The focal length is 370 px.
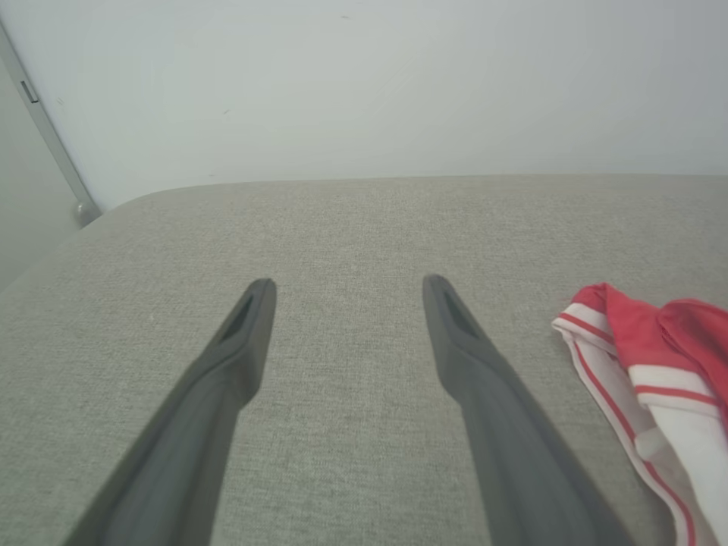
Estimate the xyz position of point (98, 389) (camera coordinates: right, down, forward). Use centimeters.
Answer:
(-15.8, 7.0, 22.1)

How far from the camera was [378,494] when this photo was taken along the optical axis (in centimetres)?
16.6

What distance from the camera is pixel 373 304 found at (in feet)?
0.831

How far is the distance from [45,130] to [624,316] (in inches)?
35.24

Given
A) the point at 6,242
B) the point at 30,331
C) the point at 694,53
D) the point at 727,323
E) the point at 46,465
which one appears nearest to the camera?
the point at 727,323

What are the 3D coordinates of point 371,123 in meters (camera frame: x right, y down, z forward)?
(0.012, -0.242, 0.587)

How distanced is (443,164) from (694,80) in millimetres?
371

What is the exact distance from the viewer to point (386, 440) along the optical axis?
18.3 cm

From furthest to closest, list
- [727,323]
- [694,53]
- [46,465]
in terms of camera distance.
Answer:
[694,53] → [46,465] → [727,323]

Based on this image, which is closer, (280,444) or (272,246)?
(280,444)

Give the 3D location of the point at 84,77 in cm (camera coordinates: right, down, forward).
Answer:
(-47.2, -33.0, 59.9)

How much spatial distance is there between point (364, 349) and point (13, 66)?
0.791 m

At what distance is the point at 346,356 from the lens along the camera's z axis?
0.222 m

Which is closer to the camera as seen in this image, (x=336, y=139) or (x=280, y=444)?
(x=280, y=444)

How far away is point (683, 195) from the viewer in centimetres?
35.0

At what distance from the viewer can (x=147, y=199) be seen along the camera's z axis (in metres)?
0.472

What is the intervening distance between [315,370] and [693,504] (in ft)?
0.601

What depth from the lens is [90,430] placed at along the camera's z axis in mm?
200

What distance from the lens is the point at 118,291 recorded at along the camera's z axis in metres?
0.295

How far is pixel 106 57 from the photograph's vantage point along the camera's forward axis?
22.60 inches

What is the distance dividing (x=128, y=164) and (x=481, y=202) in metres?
0.669

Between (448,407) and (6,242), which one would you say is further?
(6,242)

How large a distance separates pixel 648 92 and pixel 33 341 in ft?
2.504
